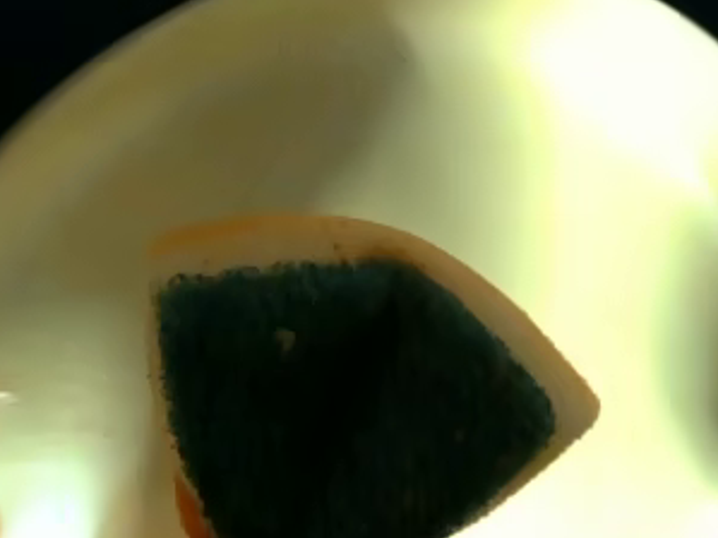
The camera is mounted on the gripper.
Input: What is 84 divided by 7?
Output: 12
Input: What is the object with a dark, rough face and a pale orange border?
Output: It looks like a sponge with a dark scouring face.
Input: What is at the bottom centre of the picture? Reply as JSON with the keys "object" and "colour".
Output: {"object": "sponge", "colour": "dark green with a pale orange edge"}
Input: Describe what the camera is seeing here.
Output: A close view shows a pale, glossy rounded surface, possibly a dish or basin, with bright glare on parts of it. A dark-faced item with a lighter edge lies on it and runs off the bottom of the picture. The top corners are black.
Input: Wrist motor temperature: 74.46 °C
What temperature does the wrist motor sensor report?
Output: 74.46 °C
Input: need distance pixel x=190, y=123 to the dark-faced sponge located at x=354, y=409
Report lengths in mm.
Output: 57
